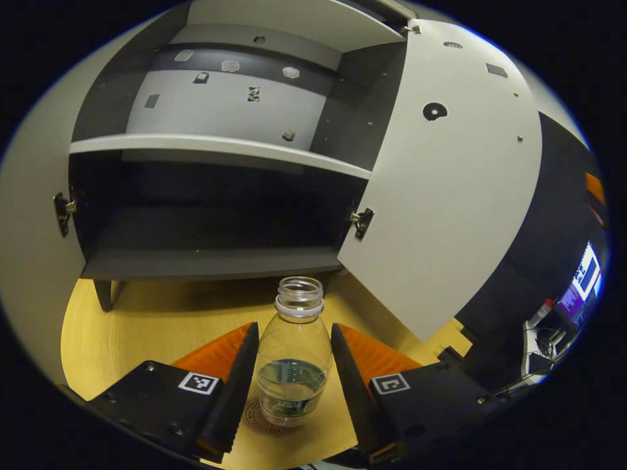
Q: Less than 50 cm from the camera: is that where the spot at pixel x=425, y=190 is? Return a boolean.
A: true
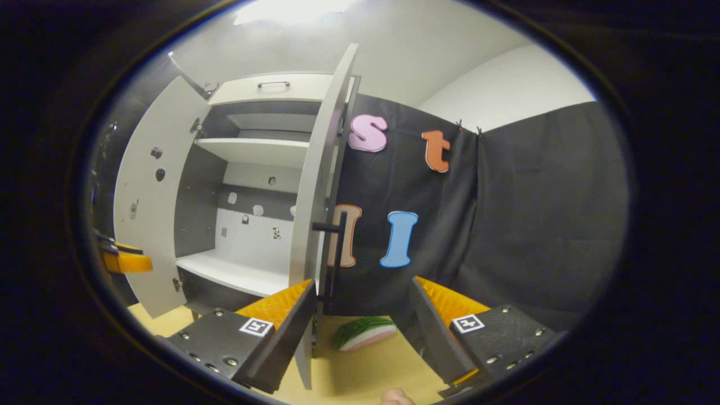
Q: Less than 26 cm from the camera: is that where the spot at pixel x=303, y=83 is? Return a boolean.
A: false
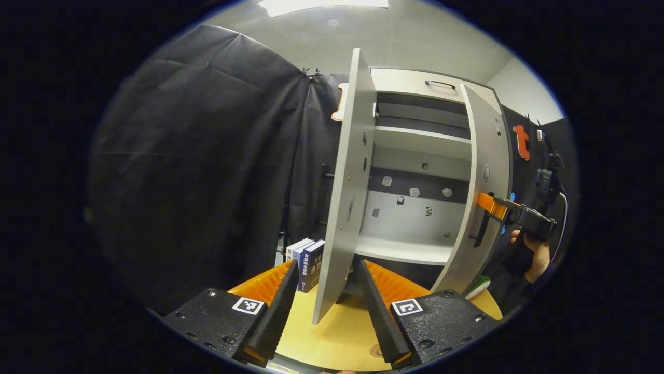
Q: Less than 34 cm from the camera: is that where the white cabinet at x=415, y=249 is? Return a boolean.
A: false
